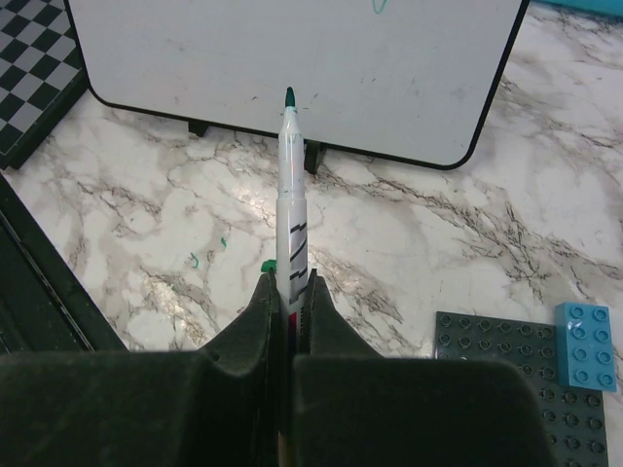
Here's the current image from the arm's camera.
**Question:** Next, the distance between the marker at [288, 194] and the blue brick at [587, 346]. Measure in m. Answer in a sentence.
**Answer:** Measured in 3D, the distance from the marker at [288, 194] to the blue brick at [587, 346] is 0.294 m.

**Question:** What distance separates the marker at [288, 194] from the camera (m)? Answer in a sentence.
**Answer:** Seen from the camera, the marker at [288, 194] lies at a depth of 0.120 m.

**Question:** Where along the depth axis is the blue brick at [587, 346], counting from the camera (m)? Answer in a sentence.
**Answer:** The blue brick at [587, 346] appears at a camera distance of 0.290 m.

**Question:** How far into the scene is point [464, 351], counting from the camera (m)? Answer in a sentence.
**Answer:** Point [464, 351] has a depth from the camera of 0.323 m.

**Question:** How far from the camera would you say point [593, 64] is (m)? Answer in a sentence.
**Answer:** From the viewpoint of this photo, point [593, 64] is 0.404 m away.

